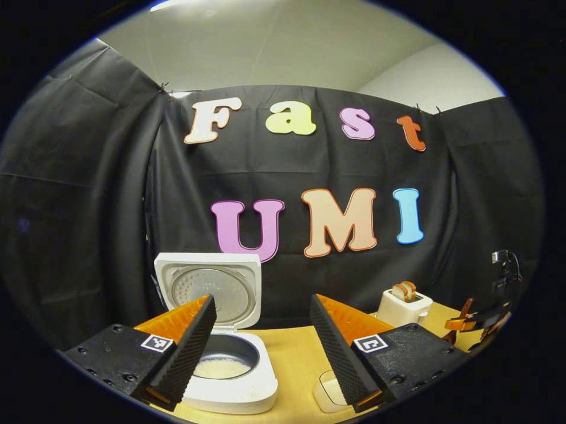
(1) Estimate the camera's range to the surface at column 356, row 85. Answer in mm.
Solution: 1410 mm.
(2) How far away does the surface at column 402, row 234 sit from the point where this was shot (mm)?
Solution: 748 mm.
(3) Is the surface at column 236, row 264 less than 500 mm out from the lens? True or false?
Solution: True.
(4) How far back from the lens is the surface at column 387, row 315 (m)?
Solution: 0.526 m.
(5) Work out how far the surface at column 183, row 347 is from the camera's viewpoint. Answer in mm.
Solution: 63 mm.
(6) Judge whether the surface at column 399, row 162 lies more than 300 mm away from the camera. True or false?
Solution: True.
